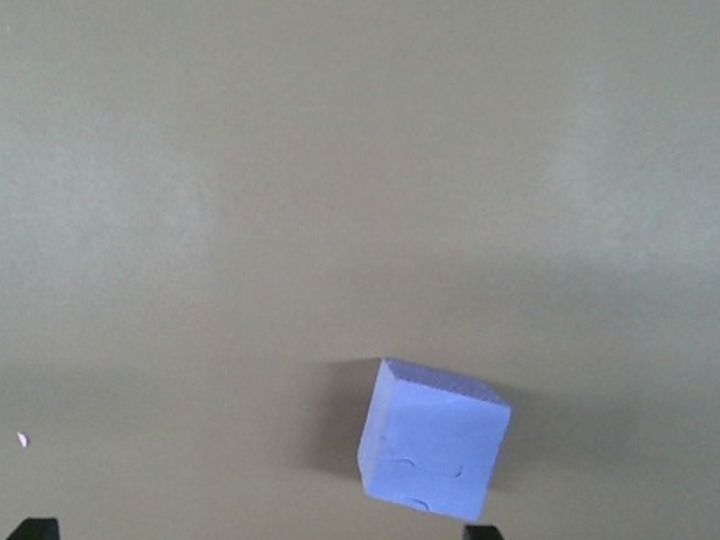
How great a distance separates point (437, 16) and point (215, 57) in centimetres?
12.2

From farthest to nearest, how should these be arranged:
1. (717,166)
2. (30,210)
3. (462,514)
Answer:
(717,166), (30,210), (462,514)

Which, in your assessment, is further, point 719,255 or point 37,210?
point 719,255

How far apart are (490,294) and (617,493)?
5.47 inches

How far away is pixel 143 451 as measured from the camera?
380 millimetres

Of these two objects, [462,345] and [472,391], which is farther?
[462,345]

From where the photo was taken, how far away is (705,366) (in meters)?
0.400

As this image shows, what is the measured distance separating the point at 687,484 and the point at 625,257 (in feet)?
0.452

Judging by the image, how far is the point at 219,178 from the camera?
1.230 feet

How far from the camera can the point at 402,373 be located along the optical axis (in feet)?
1.145

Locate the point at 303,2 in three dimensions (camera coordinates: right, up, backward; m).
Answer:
(-0.031, 0.144, -0.373)

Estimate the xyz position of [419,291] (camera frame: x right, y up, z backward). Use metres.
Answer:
(0.033, -0.012, -0.386)

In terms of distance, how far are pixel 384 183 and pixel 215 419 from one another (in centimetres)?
16.4

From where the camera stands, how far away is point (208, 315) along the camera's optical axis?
1.242 feet

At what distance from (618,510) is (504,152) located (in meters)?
0.217

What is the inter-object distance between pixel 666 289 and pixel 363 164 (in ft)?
0.603

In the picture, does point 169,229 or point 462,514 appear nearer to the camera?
point 462,514

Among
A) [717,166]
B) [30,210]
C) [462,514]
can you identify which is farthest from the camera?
[717,166]

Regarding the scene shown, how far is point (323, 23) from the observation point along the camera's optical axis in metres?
0.374

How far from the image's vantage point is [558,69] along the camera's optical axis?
384 millimetres

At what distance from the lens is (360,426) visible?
1.274 ft

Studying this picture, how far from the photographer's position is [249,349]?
381 mm

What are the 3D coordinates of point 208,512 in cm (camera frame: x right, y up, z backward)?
(-8.8, -14.1, -38.5)
